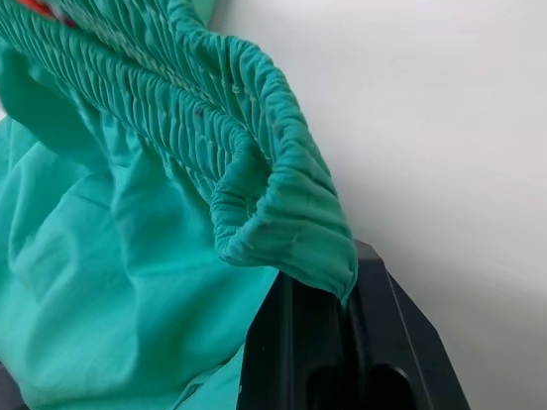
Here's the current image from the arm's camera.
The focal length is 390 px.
[request] What's the z-distance of the surface at [308, 230] from the camera? No need to be exact. Don't use digits.
[reply] six centimetres
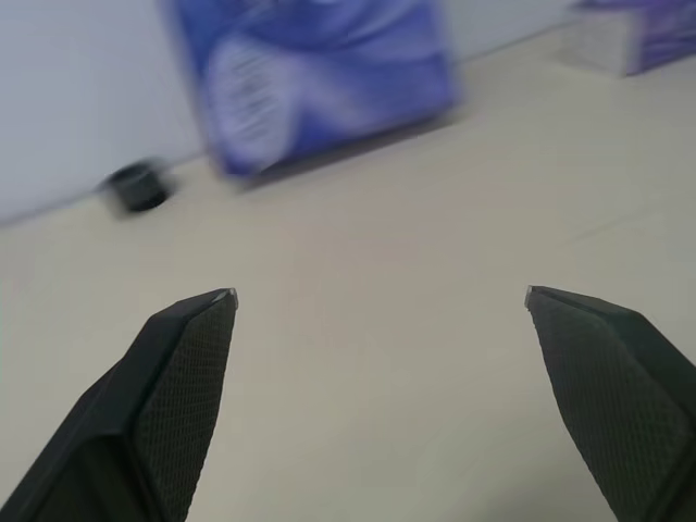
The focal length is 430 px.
[request] What's the z-distance of the surface at [680, 367] from the camera? No need to be exact. Don't use digits.
[reply] six centimetres
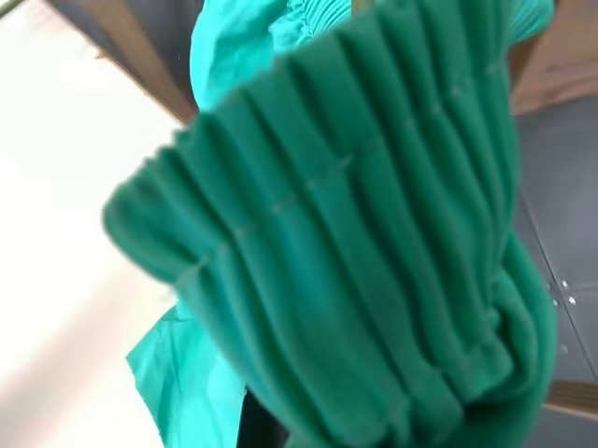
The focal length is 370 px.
[request] What's the z-distance of the surface at [337, 198] from the camera? No need to be exact. Don't use digits.
[reply] five centimetres
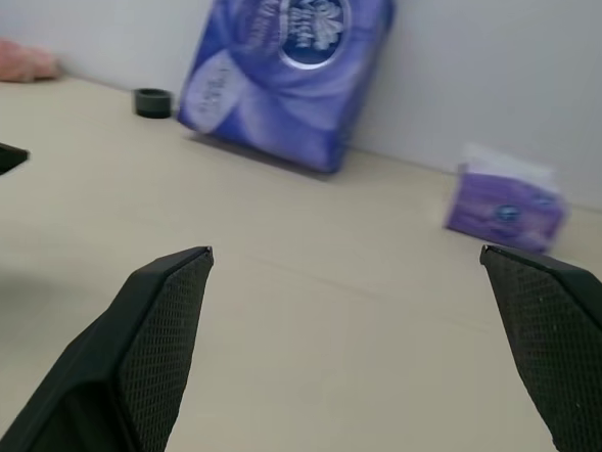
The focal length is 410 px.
[request] What's the z-distance of the surface at [237, 51] from the camera? No need to be exact. Don't use digits.
[reply] fifty-five centimetres
